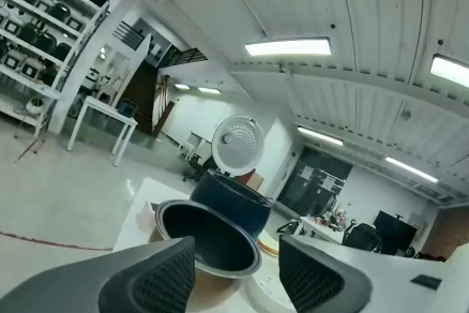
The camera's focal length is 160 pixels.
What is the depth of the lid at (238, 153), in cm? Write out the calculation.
Physical size ~ 26.4 cm
Endpoints: (238, 115), (238, 175)
Size in pixels = 175 - 115 = 60 px
Depth = focal length * physical size / size in pixels = 160 * 26.4 / 60 = 70.4 cm
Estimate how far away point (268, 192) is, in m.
4.77
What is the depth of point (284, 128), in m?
4.21
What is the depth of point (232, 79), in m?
3.70
